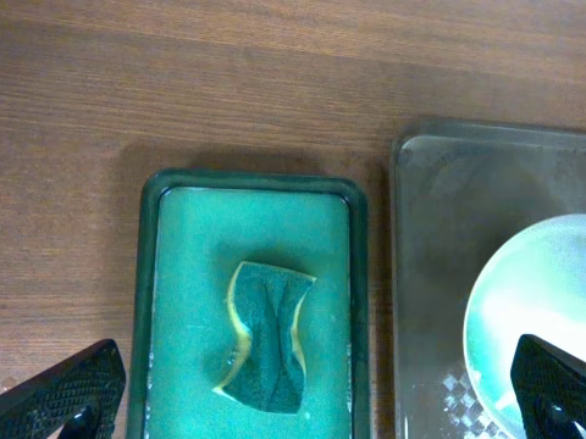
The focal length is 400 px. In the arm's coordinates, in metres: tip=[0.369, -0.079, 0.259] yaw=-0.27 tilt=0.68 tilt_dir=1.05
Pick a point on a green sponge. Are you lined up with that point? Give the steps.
Green sponge: at (261, 383)
Where the gripper would land if lowered vertically: (262, 317)
Error right in the picture ≈ 0.002 m
Error up in the picture ≈ -0.051 m
Picture right, in the arm's axes = (cos(yaw), sin(yaw)) = (cos(-0.27), sin(-0.27)) = (0.964, -0.267)
Picture up, in the arm's axes = (-sin(yaw), cos(yaw)) = (0.267, 0.964)
Move = error right × picture right + error up × picture up = 0.002 × (0.964, -0.267) + (-0.051) × (0.267, 0.964) = (-0.012, -0.050) m
New position = tip + move = (0.369, -0.079) + (-0.012, -0.050) = (0.357, -0.129) m
Distance to move = √((-0.012)² + (-0.050)²) = 0.051 m
Lined up (within 0.02 m)? 0.051 ≥ 0.02, so no
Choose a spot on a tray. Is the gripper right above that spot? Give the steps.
Tray: at (486, 177)
Where the gripper would land if lowered vertically: (262, 317)
Error right in the picture ≈ 0.237 m
Error up in the picture ≈ 0.148 m
Picture right, in the arm's axes = (cos(yaw), sin(yaw)) = (cos(-0.27), sin(-0.27)) = (0.964, -0.267)
Picture up, in the arm's axes = (-sin(yaw), cos(yaw)) = (0.267, 0.964)
Move = error right × picture right + error up × picture up = 0.237 × (0.964, -0.267) + 0.148 × (0.267, 0.964) = (0.268, 0.079) m
New position = tip + move = (0.369, -0.079) + (0.268, 0.079) = (0.637, 0.000) m
Distance to move = √(0.268² + 0.079²) = 0.279 m
Lined up (within 0.02 m)? 0.279 ≥ 0.02, so no
